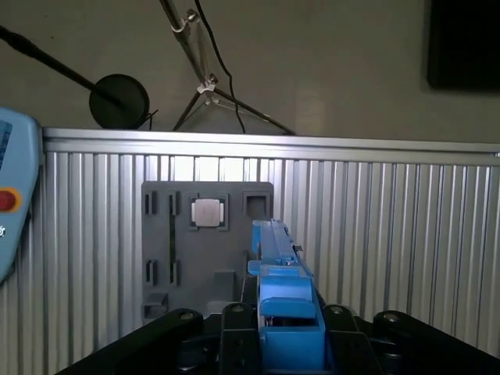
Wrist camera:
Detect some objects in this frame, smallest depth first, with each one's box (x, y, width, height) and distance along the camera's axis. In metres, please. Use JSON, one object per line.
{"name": "gray plastic board", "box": [141, 181, 132, 140], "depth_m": 0.485}
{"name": "metal tripod", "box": [160, 0, 135, 135], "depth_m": 0.547}

